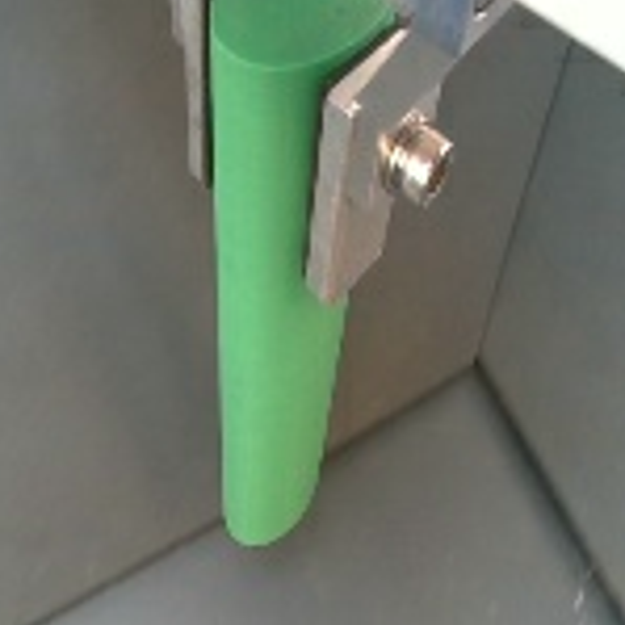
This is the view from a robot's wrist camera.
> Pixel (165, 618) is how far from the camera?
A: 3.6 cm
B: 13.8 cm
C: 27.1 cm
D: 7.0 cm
C: 27.1 cm
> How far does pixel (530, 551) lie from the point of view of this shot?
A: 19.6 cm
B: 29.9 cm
B: 29.9 cm
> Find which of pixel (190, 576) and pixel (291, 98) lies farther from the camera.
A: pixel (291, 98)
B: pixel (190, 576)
B: pixel (190, 576)
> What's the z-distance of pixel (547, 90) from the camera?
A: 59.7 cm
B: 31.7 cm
B: 31.7 cm
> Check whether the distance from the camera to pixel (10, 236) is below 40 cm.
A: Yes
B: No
A: Yes
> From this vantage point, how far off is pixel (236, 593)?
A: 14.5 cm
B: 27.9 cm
B: 27.9 cm
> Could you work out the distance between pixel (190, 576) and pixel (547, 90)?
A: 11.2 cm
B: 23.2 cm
B: 23.2 cm
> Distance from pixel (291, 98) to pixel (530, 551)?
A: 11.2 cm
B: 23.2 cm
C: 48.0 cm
B: 23.2 cm
